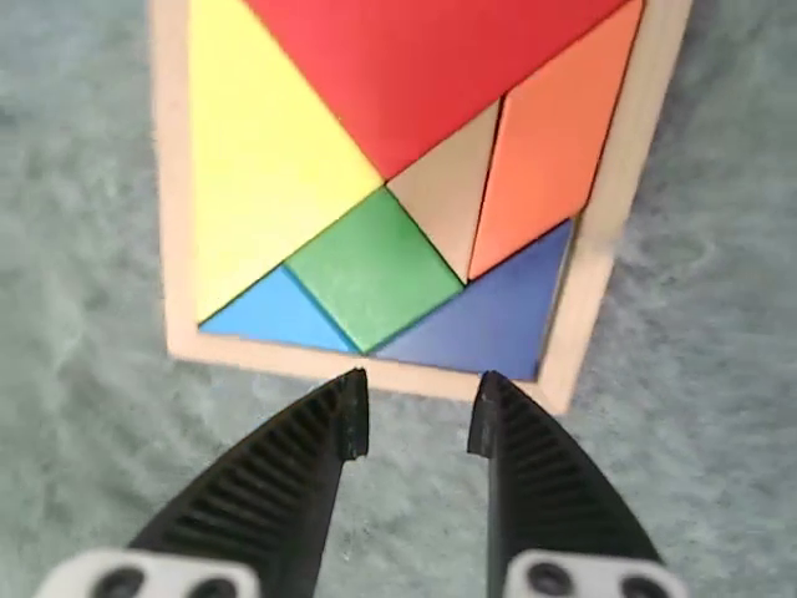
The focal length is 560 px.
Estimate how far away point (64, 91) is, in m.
0.16
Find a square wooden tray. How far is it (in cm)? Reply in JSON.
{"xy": [609, 248], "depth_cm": 15.4}
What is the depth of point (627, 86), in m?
0.14
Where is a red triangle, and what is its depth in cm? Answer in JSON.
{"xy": [424, 76], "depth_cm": 14.0}
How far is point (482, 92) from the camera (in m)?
0.14
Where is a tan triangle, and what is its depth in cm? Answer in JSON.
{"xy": [450, 194], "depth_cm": 15.2}
